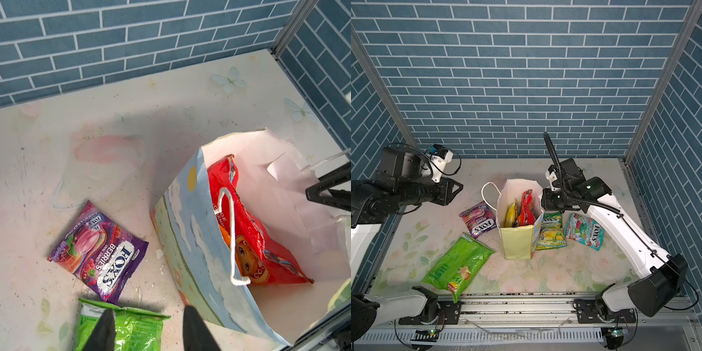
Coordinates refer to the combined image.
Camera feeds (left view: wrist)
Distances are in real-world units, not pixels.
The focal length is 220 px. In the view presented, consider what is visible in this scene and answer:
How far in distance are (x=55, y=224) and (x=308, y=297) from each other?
0.45m

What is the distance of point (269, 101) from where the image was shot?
2.445ft

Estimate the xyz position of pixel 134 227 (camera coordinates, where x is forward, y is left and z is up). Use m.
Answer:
(0.478, 0.094, -0.111)

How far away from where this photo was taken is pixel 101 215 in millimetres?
437

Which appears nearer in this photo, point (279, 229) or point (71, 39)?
point (279, 229)

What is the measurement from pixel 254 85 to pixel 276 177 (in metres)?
0.51

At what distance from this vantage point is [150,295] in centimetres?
43.1

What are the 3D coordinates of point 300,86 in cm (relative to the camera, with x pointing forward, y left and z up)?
(87.2, -44.0, 29.2)

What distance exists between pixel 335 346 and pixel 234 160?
1.467 ft

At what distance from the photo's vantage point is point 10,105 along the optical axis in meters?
0.54

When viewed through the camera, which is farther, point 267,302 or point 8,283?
point 8,283

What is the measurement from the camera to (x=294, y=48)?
33.61 inches

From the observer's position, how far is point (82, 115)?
0.56 m

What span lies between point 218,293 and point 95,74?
591 millimetres

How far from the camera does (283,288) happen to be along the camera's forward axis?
1.045 feet

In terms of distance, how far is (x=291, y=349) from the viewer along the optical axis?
0.47 meters

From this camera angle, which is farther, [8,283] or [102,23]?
[102,23]
